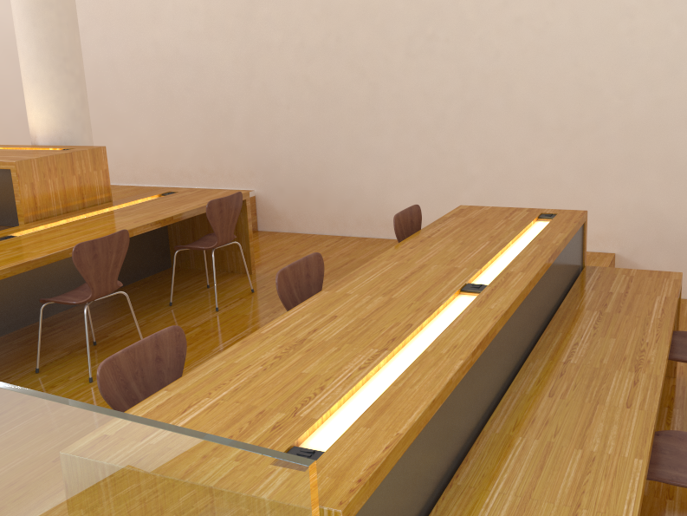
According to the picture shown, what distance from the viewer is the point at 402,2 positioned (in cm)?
595

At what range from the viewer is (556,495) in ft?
7.03

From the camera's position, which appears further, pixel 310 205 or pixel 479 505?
pixel 310 205

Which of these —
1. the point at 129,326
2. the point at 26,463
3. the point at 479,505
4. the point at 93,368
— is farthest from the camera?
the point at 129,326

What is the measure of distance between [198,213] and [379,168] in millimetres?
1906

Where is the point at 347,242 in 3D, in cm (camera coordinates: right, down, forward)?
(4, -13, 646)

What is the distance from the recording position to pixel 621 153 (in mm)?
5508

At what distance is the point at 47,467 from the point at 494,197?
466 centimetres

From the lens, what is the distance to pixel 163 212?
4904mm

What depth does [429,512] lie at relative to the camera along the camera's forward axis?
214 cm

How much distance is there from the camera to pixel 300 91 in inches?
257

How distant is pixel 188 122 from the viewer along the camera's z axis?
23.4 ft

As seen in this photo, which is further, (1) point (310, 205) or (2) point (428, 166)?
(1) point (310, 205)

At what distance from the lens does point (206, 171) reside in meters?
7.17

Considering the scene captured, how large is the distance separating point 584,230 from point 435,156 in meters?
2.04

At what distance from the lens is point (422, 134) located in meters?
6.15

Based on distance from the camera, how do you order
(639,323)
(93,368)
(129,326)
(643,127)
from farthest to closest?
(643,127), (129,326), (93,368), (639,323)

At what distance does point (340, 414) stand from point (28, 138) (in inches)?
276

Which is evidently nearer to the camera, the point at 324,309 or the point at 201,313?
the point at 324,309

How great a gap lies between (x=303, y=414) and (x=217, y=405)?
0.84 feet

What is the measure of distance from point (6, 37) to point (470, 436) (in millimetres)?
7148

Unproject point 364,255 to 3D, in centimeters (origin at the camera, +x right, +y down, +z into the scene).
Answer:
(16, -2, 601)

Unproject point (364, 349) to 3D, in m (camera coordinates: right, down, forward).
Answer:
(0.07, 0.29, 2.45)
